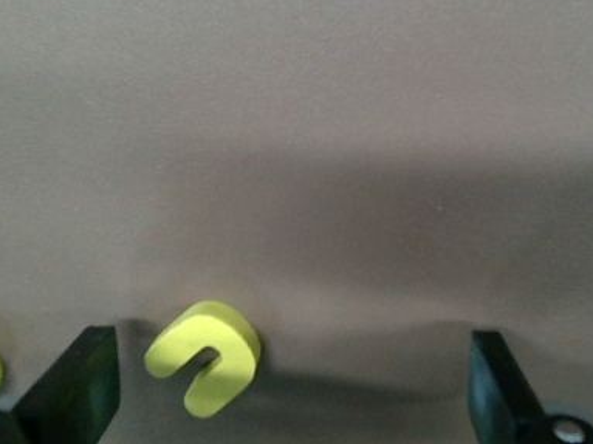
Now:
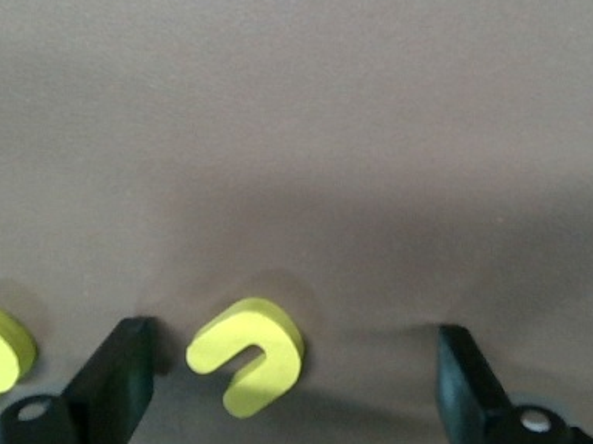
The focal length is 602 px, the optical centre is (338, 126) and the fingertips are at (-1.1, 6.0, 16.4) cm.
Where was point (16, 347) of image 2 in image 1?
out of view
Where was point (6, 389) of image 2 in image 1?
out of view
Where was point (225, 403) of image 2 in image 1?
[186, 404]
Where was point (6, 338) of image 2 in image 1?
out of view
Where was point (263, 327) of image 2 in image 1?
[216, 329]
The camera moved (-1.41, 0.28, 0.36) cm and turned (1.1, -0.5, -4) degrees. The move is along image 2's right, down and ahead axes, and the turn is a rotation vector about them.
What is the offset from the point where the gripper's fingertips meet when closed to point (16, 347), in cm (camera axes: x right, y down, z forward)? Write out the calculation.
Match in image 1: out of view, so can't triangulate
Estimated depth: about 14.9 cm
Right of the camera: about -8.1 cm
Down from the camera: about 5.6 cm
Offset = (right, down, depth) - fingertips = (-8.1, 5.6, 14.9) - (-1.1, 6.0, 16.4) = (-7.0, -0.4, -1.5) cm
Would the fingertips close on that exact spot? no
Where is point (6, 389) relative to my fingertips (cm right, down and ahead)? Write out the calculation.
Match in image 1: out of view, so can't triangulate
Estimated depth: about 14.8 cm
Right of the camera: about -8.3 cm
Down from the camera: about 6.6 cm
Offset = (right, down, depth) - fingertips = (-8.3, 6.6, 14.8) - (-1.1, 6.0, 16.4) = (-7.2, 0.6, -1.6) cm
Would the fingertips close on that exact spot? no
